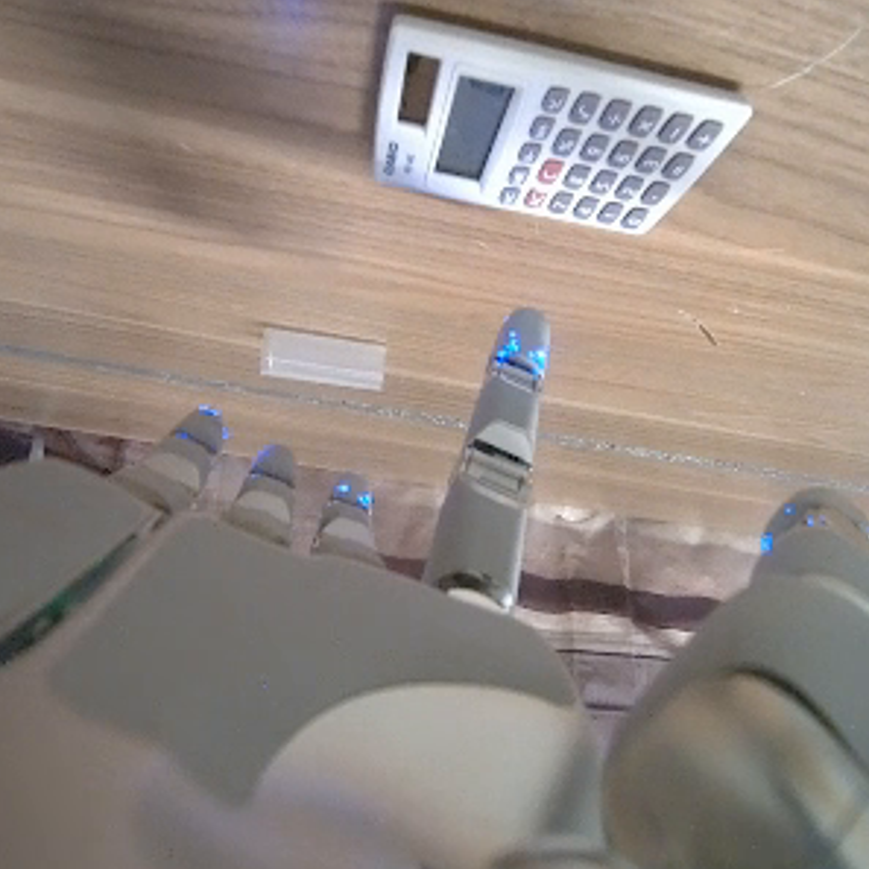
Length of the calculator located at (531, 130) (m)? 0.083
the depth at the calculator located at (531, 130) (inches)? 6.3
